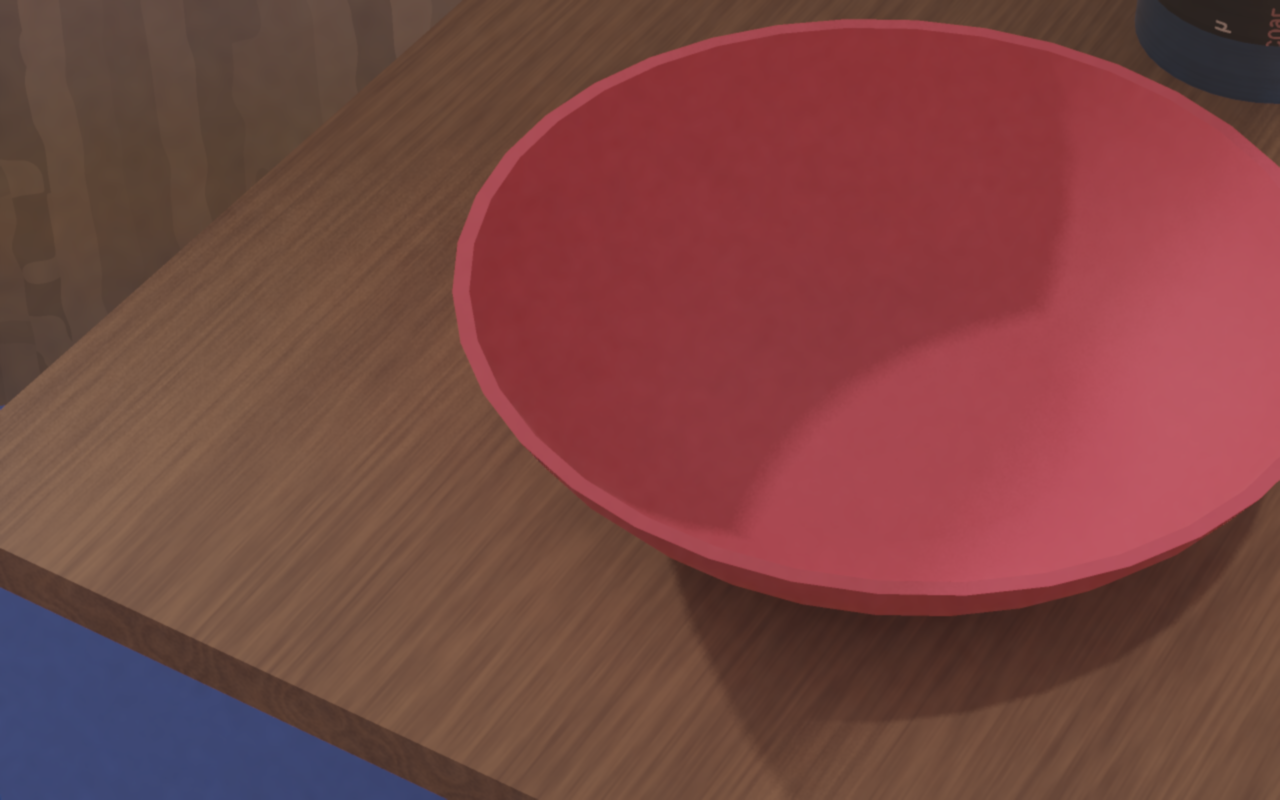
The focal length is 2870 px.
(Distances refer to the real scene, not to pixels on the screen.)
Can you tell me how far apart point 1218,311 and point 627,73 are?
0.12 metres

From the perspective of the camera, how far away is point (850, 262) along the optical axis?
1.880ft

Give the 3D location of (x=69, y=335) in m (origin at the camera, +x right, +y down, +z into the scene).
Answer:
(-0.230, -0.026, 1.157)

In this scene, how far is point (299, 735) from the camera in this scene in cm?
88.6

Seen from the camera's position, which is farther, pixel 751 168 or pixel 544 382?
pixel 751 168

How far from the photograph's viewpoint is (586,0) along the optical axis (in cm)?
64.9

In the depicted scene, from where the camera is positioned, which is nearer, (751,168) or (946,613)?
(946,613)

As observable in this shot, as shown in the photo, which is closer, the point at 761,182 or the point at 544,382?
the point at 544,382

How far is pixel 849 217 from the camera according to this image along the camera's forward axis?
1.890ft

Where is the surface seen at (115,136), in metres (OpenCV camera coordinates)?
(-0.200, -0.101, 1.097)

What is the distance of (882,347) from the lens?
1.820ft

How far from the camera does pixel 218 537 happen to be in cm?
52.1

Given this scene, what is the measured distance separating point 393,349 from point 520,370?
0.165 ft

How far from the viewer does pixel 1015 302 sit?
22.23 inches

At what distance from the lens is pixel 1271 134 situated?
613 millimetres

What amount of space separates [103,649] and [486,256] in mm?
424

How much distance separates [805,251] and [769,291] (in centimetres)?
1.3

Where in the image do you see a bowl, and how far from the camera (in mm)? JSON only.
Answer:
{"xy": [886, 313], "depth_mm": 562}
